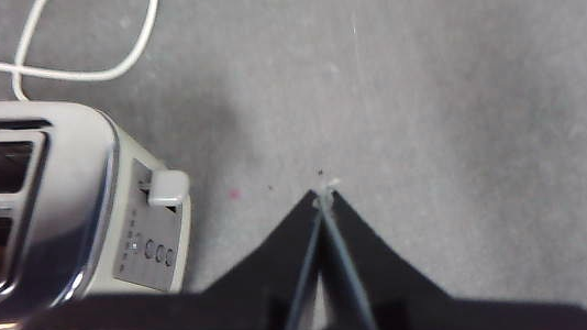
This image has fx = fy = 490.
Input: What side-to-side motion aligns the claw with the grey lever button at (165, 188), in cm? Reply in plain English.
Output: The arm's lateral step to align the jaws with the grey lever button at (165, 188) is 12 cm left.
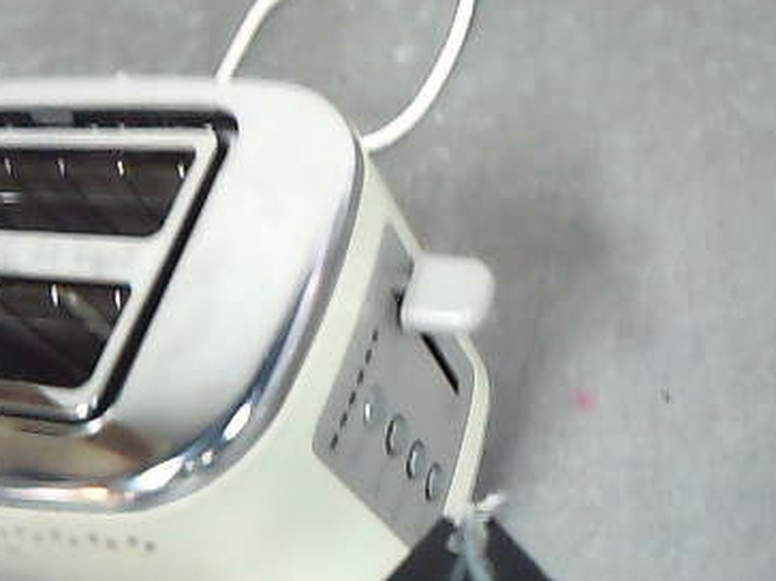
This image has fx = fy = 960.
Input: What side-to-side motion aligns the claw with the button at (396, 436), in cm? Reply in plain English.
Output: The arm's lateral step to align the jaws with the button at (396, 436) is 3 cm left.
